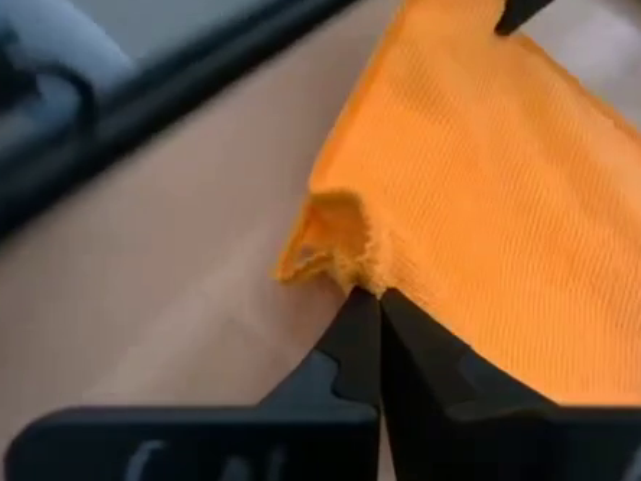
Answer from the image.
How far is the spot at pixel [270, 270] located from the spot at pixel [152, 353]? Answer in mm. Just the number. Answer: 41
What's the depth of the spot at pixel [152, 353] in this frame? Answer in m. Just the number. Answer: 0.126
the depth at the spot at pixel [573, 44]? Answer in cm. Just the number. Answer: 25.3
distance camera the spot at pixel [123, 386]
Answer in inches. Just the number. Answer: 4.8
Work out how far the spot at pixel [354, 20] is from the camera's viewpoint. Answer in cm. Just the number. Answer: 21.8
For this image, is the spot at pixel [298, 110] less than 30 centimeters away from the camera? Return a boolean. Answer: true
